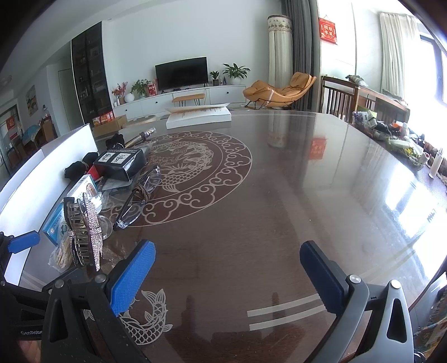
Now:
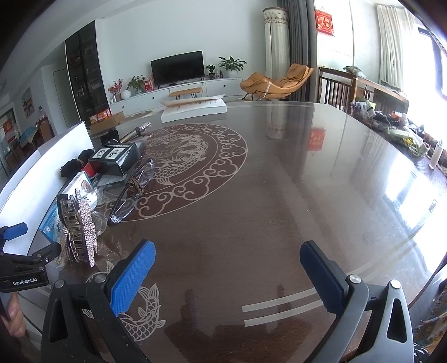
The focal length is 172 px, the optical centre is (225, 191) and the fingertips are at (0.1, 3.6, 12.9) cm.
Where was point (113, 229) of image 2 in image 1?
[119, 233]
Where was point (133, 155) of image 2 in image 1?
[139, 161]
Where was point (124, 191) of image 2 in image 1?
[131, 197]
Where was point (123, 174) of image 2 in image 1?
[129, 179]
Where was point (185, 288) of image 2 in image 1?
[188, 293]
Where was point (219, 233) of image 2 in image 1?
[223, 241]
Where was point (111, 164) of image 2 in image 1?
[117, 169]
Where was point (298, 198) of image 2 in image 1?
[299, 208]
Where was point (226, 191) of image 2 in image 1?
[232, 201]
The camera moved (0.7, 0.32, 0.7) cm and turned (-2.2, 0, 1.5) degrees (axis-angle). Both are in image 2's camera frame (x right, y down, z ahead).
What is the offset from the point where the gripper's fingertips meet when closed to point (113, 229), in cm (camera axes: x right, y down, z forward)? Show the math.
In image 1: (119, 233)
Lens distortion: too large to triangulate
Depth: about 19.1 cm
Right of the camera: about -15.0 cm
Down from the camera: about 5.0 cm
From the fingertips = (right, down, depth) - fingertips = (-15.0, 5.0, 19.1) - (0.1, 3.6, 12.9) = (-15.1, 1.4, 6.2) cm
Between the fingers? no
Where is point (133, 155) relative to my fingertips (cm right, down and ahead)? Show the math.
In image 1: (139, 161)
Lens distortion: too large to triangulate
Depth: about 26.9 cm
Right of the camera: about -16.4 cm
Down from the camera: about -6.5 cm
From the fingertips = (right, down, depth) - fingertips = (-16.4, -6.5, 26.9) - (0.1, 3.6, 12.9) = (-16.5, -10.1, 14.0) cm
Between the fingers? no
